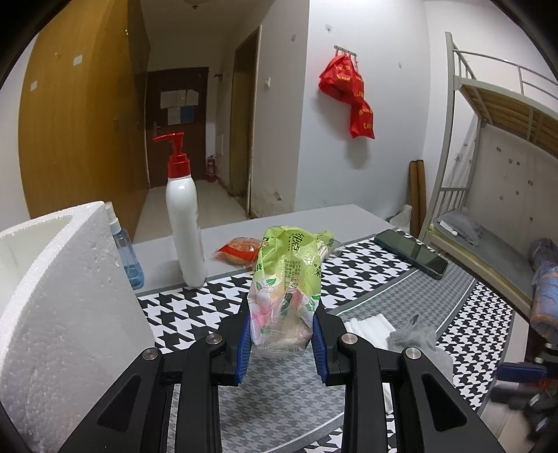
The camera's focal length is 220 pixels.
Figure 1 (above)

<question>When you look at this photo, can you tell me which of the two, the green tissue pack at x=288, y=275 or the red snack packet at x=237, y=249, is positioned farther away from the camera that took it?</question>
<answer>The red snack packet.</answer>
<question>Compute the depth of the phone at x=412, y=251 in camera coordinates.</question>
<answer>Around 374 mm.</answer>
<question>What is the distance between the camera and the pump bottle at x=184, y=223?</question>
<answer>Around 231 mm.</answer>
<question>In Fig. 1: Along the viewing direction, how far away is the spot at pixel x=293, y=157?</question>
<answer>Around 1314 mm.</answer>
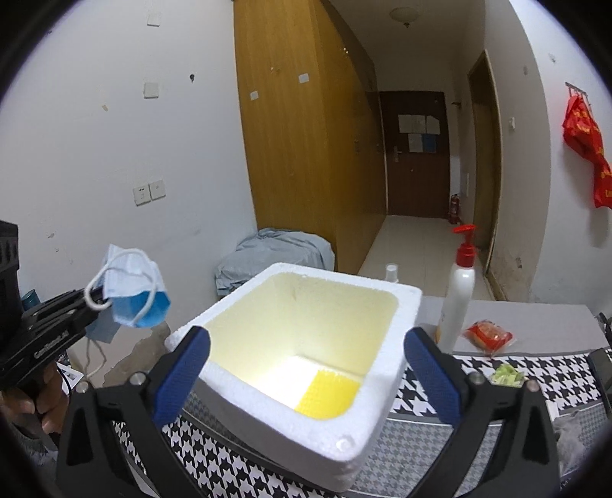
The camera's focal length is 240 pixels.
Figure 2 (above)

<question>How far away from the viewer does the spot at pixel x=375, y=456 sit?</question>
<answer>Around 187 mm.</answer>
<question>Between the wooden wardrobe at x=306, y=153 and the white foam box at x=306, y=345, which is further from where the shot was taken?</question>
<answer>The wooden wardrobe.</answer>
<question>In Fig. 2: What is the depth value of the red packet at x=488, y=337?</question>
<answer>Around 281 mm.</answer>
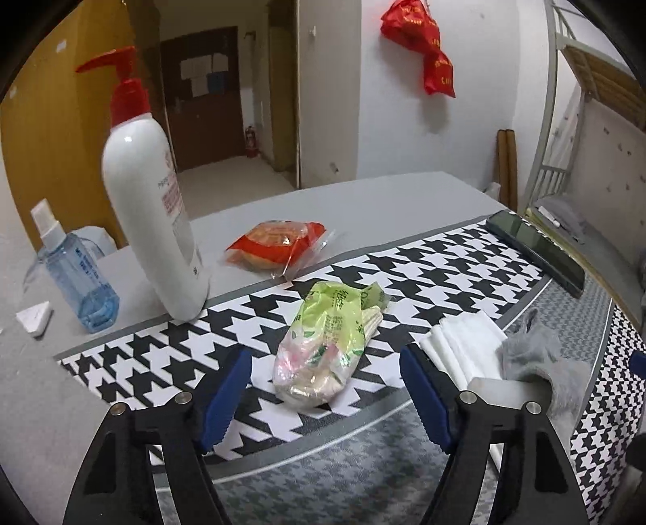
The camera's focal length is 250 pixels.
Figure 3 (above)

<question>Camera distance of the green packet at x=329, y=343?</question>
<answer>Around 127 mm.</answer>
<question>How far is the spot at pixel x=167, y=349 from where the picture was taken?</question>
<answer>Around 152 mm.</answer>
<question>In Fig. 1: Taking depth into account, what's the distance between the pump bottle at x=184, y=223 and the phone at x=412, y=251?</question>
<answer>Around 403 mm.</answer>
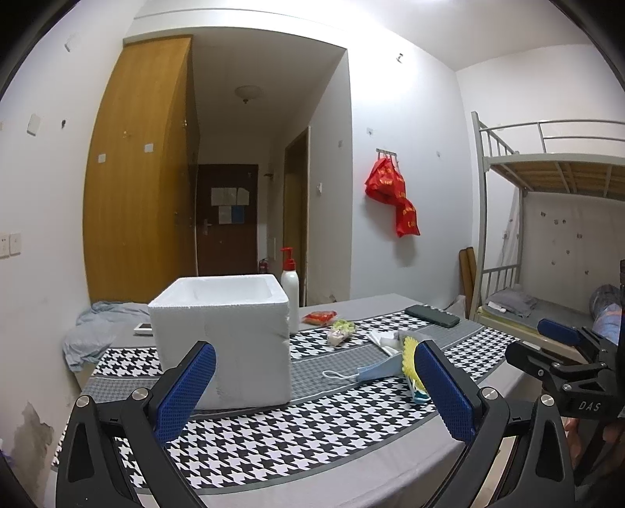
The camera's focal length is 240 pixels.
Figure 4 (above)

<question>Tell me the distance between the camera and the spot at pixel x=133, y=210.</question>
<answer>Around 1131 mm.</answer>
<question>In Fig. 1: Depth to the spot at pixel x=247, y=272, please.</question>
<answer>Around 319 mm.</answer>
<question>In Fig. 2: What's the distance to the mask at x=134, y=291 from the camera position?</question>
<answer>Around 105 mm.</answer>
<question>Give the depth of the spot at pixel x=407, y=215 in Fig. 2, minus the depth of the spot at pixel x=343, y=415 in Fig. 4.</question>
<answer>3271 mm.</answer>
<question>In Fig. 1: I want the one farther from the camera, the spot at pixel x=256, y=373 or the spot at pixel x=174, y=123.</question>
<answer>The spot at pixel x=174, y=123.</answer>
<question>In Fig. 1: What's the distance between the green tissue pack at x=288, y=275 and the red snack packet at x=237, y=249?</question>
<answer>Around 231 mm.</answer>
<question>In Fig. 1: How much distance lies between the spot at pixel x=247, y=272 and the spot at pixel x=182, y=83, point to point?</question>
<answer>Around 3738 mm.</answer>
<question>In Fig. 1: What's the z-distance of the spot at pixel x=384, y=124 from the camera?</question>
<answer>Around 1422 mm.</answer>
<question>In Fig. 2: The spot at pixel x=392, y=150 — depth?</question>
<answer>Around 3209 mm.</answer>
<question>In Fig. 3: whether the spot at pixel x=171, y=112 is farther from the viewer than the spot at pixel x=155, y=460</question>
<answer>Yes.</answer>
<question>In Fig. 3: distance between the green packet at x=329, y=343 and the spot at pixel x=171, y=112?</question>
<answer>Around 3714 mm.</answer>
